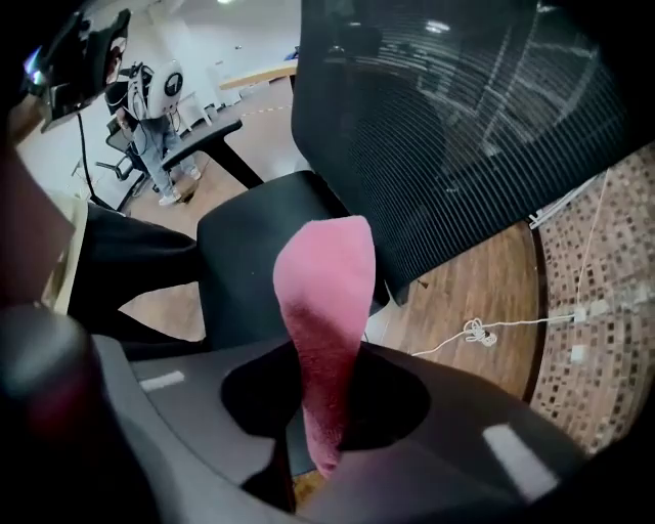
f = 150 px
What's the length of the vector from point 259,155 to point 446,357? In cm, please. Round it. 206 centimetres
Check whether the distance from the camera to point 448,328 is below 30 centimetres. No
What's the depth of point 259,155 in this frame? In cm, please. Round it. 124 centimetres
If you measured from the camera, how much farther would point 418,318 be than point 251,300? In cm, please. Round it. 37 centimetres
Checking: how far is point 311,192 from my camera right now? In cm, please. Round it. 42 centimetres
